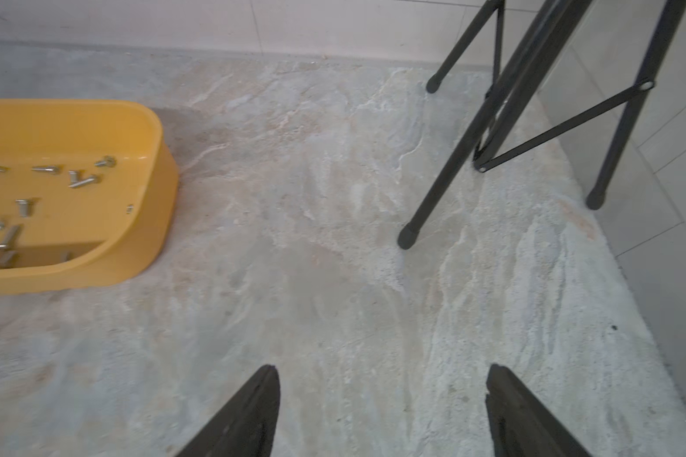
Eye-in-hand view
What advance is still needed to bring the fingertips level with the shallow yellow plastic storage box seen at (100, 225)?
18.9 cm
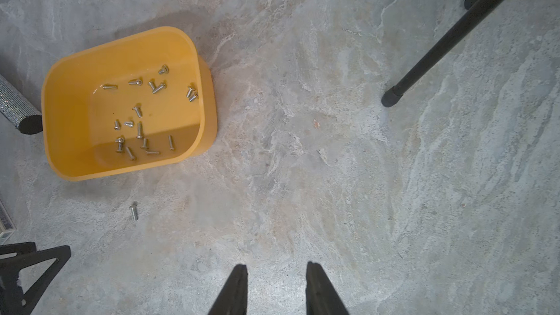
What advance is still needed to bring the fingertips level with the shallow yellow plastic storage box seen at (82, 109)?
28.9 cm
